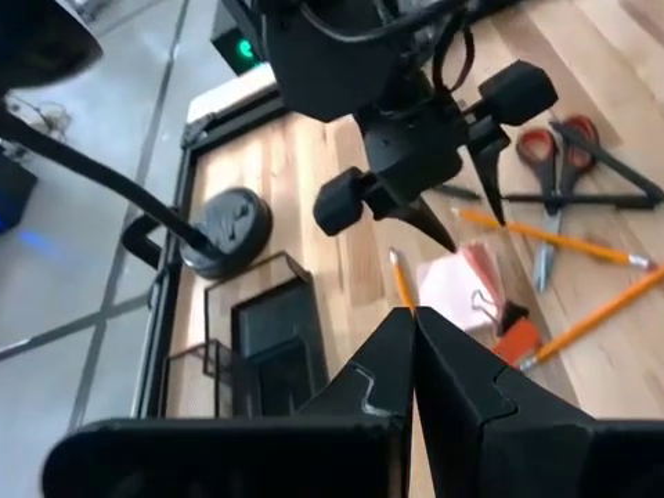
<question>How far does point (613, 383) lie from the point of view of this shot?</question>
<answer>Approximately 31.0 cm.</answer>
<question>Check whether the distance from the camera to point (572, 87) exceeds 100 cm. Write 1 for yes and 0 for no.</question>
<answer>0</answer>
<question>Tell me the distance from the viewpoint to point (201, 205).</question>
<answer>Approximately 68.7 cm.</answer>
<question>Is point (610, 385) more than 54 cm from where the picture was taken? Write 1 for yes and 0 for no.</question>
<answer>0</answer>
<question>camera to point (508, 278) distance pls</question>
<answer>Approximately 39.3 cm.</answer>
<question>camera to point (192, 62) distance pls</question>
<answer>Approximately 337.9 cm.</answer>
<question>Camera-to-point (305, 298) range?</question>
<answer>Approximately 48.3 cm.</answer>
